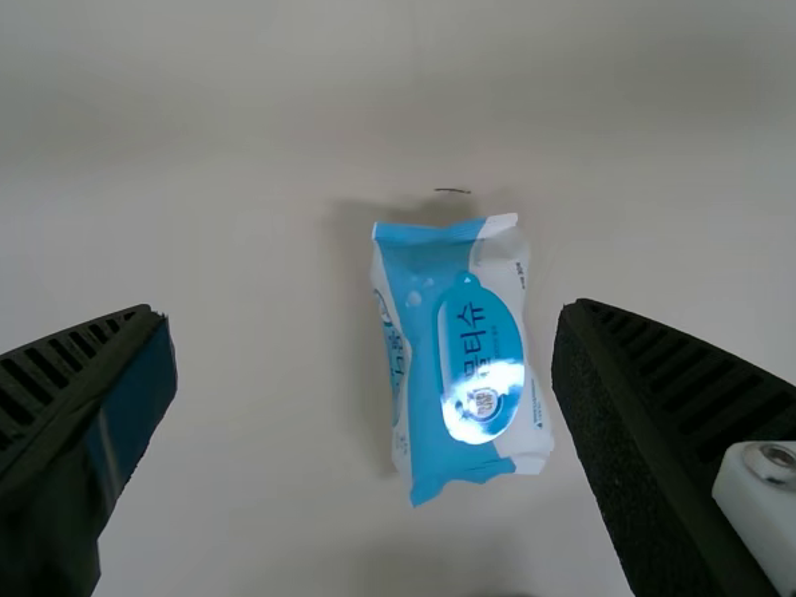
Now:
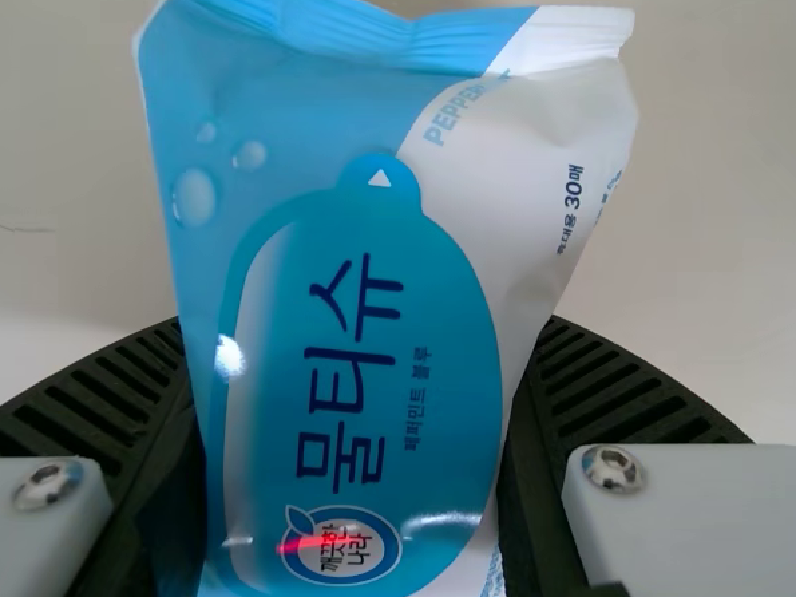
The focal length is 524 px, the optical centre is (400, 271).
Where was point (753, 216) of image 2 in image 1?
[590, 200]
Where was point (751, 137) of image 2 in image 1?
[576, 167]
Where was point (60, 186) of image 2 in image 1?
[299, 276]
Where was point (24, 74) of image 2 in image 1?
[274, 233]
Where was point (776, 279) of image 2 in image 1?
[611, 225]
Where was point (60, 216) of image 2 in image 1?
[302, 288]
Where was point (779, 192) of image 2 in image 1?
[597, 186]
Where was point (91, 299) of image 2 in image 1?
[323, 321]
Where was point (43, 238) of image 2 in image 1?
[298, 300]
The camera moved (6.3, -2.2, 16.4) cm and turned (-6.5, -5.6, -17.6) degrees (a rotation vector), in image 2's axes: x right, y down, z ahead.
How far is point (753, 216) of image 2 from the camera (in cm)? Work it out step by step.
In image 1: (590, 200)
Lens distortion: small
With the camera's turn undone = (590, 200) rotated by (6.5, 5.6, 17.6) degrees = (676, 208)
Parallax in x = 676 - 753 = -77 px
Pixels from centre = 676 - 400 = 276 px
Depth = (focal length * move right - pixels from centre * move ahead) / parallax = (524 * 6.3 - 276 * 16.4) / (-77) = (3301.2 - 4526.4) / (-77) = -1225.2 / (-77) = 15.9 cm
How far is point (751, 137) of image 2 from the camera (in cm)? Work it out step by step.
In image 1: (576, 167)
Lens distortion: small
With the camera's turn undone = (576, 167) rotated by (6.5, 5.6, 17.6) degrees = (674, 170)
Parallax in x = 674 - 751 = -77 px
Pixels from centre = 674 - 400 = 274 px
Depth = (focal length * move right - pixels from centre * move ahead) / parallax = (524 * 6.3 - 274 * 16.4) / (-77) = (3301.2 - 4493.6) / (-77) = -1192.4 / (-77) = 15.5 cm
